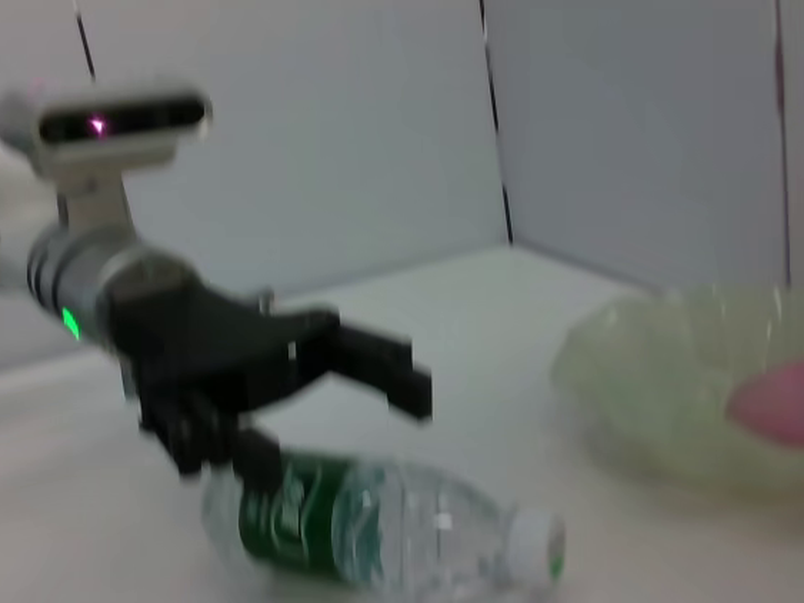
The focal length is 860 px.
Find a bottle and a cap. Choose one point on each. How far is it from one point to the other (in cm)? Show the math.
Bottle: at (396, 530), depth ≈ 39.1 cm
Cap: at (536, 556), depth ≈ 36.7 cm
Gap in the image plane ≈ 5.8 cm
Depth gap = 39.1 - 36.7 = 2.4 cm
Distance = √(gap in the image plane² + depth gap²) = √(5.8² + 2.4²) = 6.3 cm
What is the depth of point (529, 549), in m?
0.369
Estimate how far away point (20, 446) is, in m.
0.655
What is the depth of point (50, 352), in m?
0.852
